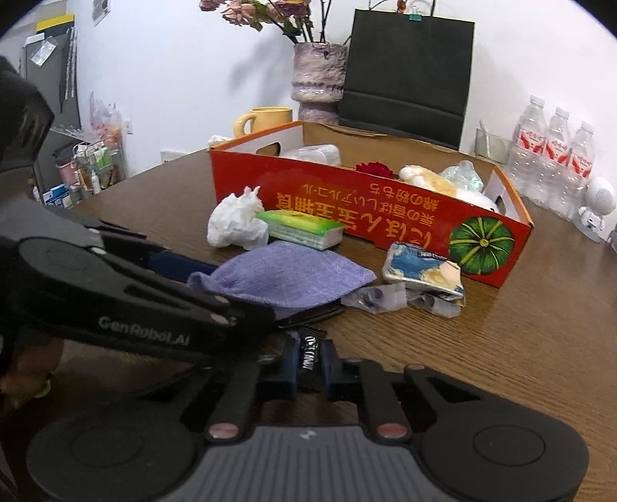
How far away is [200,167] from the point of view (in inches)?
18.07

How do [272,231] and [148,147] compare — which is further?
[148,147]

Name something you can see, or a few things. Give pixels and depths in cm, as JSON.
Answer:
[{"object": "cloth", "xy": [292, 273], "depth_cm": 20.4}]

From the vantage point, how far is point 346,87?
503mm

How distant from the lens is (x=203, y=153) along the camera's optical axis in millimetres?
533

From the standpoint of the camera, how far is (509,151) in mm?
447

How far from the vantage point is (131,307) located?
0.258 feet

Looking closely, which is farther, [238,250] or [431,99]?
[431,99]

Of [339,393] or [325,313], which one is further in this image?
[325,313]

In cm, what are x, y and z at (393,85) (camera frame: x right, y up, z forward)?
(16.6, 37.8, 45.4)

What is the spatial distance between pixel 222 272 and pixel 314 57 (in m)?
0.56

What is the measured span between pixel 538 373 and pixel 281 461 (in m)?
0.22

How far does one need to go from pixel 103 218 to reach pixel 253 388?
376 mm

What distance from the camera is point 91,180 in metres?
1.33

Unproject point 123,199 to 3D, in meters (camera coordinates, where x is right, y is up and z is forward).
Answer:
(-0.285, 0.123, 0.364)

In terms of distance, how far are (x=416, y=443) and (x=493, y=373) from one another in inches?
6.11

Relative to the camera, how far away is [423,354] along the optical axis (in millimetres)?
177

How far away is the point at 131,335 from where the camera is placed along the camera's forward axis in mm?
81
